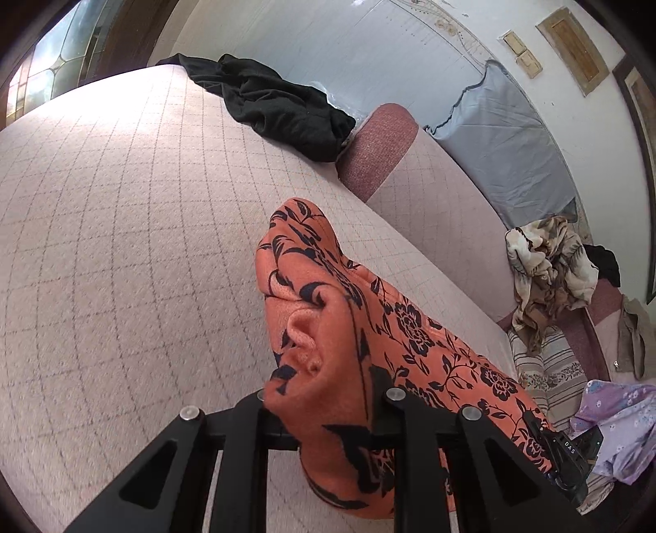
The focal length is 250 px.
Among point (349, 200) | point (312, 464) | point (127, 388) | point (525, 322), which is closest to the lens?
point (312, 464)

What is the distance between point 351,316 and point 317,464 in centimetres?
5.3

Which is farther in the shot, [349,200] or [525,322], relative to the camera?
[525,322]

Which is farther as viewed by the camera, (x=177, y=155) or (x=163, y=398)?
(x=177, y=155)

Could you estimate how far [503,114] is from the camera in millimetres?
448

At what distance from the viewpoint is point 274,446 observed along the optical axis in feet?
0.228

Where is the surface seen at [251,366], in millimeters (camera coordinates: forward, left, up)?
(179, 58, -65)

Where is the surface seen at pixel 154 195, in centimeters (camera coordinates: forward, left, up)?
(19.3, 16.8, 8.4)

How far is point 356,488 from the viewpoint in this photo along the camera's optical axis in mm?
63

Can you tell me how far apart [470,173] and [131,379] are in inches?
30.63

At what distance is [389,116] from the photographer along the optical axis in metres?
0.480

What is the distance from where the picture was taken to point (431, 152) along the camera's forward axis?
1.600 feet

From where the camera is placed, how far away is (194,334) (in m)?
0.162

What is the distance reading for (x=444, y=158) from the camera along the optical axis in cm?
50.9

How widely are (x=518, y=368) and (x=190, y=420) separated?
2.884ft

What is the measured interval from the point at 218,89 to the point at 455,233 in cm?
60.9

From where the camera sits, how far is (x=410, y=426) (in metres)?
0.067

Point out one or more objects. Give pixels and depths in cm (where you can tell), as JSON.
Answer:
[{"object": "beige floral blanket", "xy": [550, 270]}, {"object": "pale checked sofa seat", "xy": [123, 246], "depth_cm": 15.2}, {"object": "black garment", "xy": [271, 102], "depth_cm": 33.6}, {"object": "lilac cloth", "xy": [615, 418]}, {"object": "grey cushion", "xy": [504, 139], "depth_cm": 48.9}]
